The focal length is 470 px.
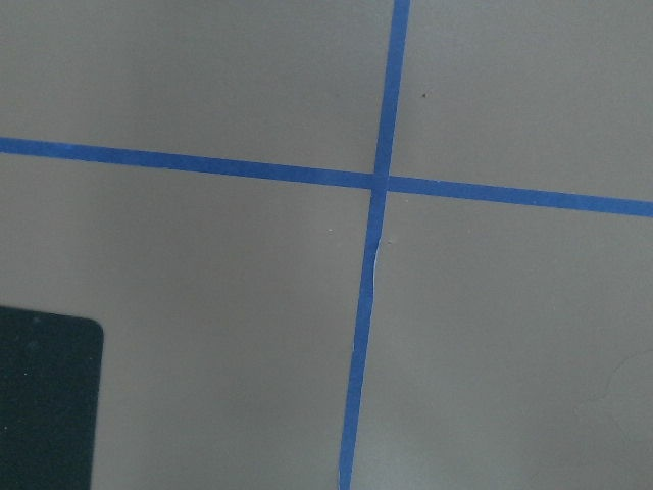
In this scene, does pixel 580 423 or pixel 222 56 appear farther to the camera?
pixel 580 423

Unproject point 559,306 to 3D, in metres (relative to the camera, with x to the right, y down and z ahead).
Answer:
(0.157, 0.043, 0.317)

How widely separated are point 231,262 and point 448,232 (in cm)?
14.5

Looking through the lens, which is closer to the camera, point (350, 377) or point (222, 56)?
point (222, 56)

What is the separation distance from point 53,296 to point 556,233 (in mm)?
337

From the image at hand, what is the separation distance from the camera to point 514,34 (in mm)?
293

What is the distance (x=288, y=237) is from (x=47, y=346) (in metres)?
0.181

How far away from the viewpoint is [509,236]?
310 millimetres

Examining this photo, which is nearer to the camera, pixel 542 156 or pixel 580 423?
pixel 542 156

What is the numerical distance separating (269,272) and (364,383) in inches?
3.97

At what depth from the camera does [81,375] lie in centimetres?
32.2

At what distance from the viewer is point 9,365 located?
32.1 cm

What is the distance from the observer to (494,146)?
0.302 m

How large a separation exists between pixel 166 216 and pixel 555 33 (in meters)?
0.273

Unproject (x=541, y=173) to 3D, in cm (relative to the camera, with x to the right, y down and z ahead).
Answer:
(13.9, -4.6, 30.5)

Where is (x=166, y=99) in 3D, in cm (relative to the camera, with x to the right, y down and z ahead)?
(-10.1, -9.1, 29.7)

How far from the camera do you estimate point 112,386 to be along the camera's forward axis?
0.324m

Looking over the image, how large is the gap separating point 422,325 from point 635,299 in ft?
0.473

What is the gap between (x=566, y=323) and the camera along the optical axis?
319 millimetres

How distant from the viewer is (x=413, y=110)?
29.9 cm

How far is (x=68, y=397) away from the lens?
0.325 meters
